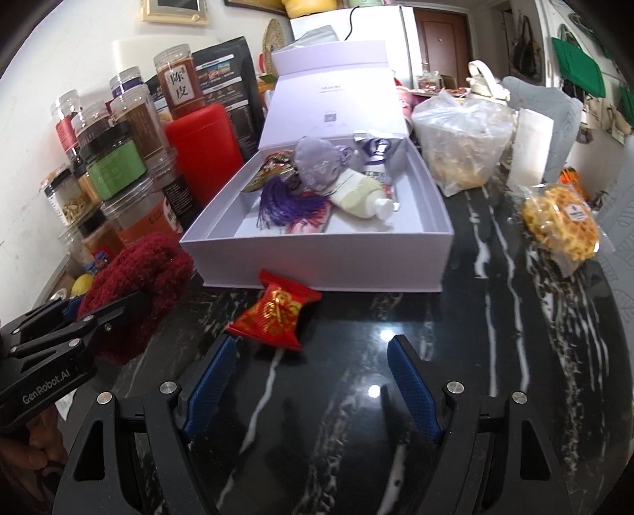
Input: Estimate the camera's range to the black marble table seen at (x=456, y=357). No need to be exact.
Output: 14 cm
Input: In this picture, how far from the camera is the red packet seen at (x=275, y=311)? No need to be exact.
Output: 16 cm
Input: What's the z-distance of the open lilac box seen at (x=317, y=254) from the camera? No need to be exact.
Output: 17 cm
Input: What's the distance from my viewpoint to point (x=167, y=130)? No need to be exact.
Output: 26 cm
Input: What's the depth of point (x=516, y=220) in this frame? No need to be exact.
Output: 22 cm
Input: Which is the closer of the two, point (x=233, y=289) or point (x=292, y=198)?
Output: point (x=233, y=289)
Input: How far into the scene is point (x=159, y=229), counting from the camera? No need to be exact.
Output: 25 cm
